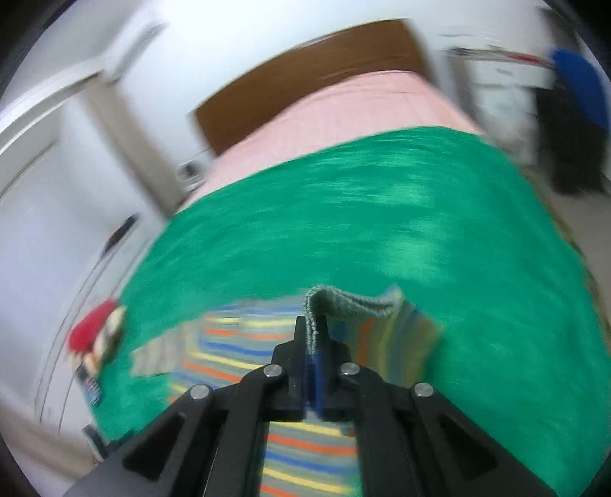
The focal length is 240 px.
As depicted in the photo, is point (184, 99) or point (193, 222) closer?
point (193, 222)

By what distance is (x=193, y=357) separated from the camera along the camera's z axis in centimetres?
41.4

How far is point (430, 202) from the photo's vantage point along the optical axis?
0.42 m

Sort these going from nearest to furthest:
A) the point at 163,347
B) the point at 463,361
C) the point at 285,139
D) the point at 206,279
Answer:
the point at 463,361 → the point at 163,347 → the point at 206,279 → the point at 285,139

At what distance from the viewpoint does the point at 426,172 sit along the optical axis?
491mm

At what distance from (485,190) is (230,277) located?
0.61m

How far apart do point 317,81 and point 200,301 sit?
1.51 metres

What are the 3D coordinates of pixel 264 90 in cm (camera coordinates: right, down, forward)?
(-32.9, -123.4, 133.0)

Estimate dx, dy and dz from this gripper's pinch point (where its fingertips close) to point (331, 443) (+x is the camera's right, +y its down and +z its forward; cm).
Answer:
(2.5, 18.3, 9.4)

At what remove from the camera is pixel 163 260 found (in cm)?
84.9

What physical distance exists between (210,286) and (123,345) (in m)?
0.45

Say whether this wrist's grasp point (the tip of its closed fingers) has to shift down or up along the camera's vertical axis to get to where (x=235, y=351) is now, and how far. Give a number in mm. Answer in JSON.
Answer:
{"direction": "down", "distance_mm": 123}

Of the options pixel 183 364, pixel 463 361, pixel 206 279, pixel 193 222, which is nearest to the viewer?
pixel 463 361

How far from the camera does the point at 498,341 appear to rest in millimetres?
209

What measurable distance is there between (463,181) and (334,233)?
320 millimetres

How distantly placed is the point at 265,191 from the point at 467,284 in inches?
28.48

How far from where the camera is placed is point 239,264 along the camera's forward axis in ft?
1.86

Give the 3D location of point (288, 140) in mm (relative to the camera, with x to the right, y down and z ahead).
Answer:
(-119, -672, 1175)

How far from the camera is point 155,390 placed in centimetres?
39.1

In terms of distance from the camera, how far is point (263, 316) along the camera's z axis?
0.42 metres

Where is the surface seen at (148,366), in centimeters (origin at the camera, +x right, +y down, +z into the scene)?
(-41.3, 26.5, 45.4)

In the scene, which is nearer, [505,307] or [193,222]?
[505,307]

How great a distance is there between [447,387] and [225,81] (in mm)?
2136

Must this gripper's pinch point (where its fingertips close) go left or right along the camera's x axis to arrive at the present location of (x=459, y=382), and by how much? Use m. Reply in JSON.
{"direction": "right", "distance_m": 0.175}

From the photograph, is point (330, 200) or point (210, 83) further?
point (210, 83)

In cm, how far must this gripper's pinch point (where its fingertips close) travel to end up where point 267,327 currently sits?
28.7

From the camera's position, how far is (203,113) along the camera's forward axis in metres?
1.51
